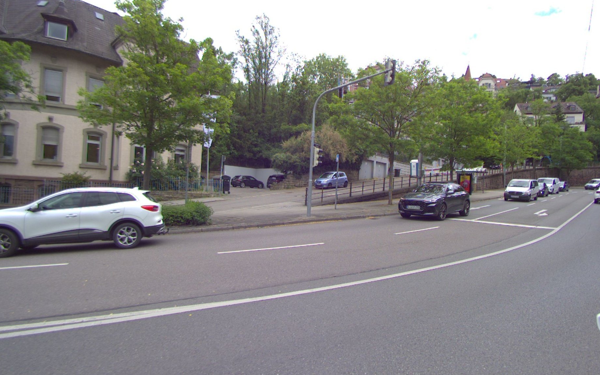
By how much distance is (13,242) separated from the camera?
763 cm

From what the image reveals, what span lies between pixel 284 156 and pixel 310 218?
52.0 feet

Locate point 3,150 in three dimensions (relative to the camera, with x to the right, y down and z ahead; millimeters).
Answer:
(-19795, -2334, 21545)

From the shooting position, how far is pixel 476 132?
27.0 m

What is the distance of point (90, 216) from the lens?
820cm

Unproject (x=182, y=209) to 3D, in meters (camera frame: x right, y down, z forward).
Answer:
(-4.44, 0.79, 12.18)

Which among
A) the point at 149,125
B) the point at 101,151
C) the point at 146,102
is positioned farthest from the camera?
the point at 101,151

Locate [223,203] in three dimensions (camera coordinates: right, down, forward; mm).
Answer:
(-4653, 929, 19755)

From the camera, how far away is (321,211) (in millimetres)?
15814

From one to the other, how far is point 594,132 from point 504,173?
142 feet

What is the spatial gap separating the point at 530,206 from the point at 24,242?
83.4 feet

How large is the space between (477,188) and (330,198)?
1097 inches

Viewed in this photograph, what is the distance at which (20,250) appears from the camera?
7717mm

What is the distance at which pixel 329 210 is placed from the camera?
16.5m

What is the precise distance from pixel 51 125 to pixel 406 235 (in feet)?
74.3

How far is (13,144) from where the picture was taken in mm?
19974

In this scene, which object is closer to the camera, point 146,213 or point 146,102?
point 146,213

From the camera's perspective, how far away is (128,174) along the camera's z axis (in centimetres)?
2195

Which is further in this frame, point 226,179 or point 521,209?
point 226,179

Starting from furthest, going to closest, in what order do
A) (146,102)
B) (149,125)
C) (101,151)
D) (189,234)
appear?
(101,151), (146,102), (149,125), (189,234)

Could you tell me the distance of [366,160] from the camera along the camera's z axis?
129ft

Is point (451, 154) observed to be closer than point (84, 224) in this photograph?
No

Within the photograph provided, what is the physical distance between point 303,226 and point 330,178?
16949 millimetres
